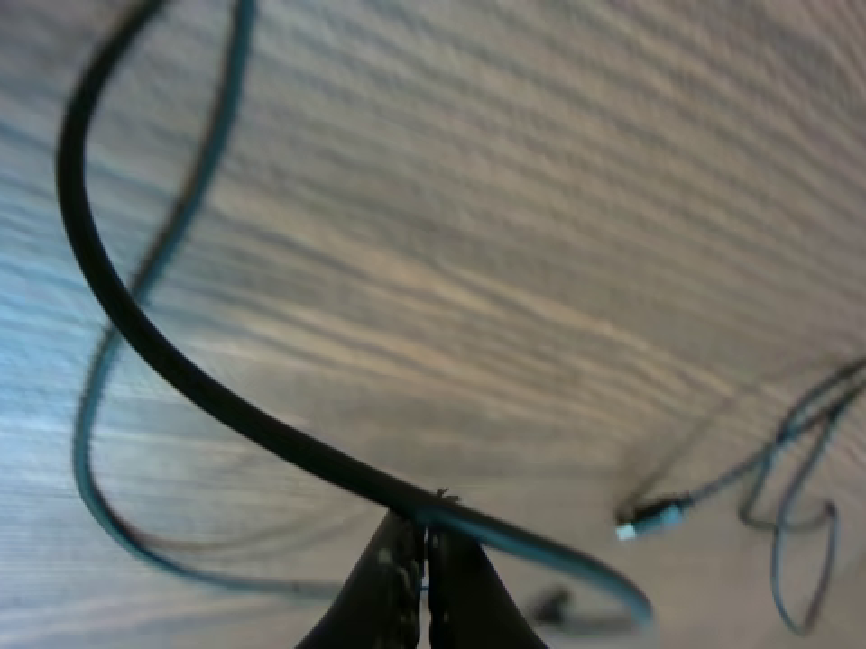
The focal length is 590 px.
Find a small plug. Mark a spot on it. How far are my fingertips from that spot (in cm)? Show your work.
Where the fingertips would meet: at (425, 533), depth ≈ 9.5 cm
Small plug: at (655, 514), depth ≈ 32.3 cm
Forward = object depth - fingertip depth = 32.3 - 9.5 = 22.8 cm
Right of the fingertips ≈ 12.5 cm
Down from the fingertips ≈ 7.1 cm
Distance = sqrt(forward^2 + right^2 + down^2) = sqrt(22.8^2 + 12.5^2 + 7.1^2) = 27.0 cm
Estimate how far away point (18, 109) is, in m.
0.119
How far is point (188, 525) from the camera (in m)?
0.207
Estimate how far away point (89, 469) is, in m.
0.177
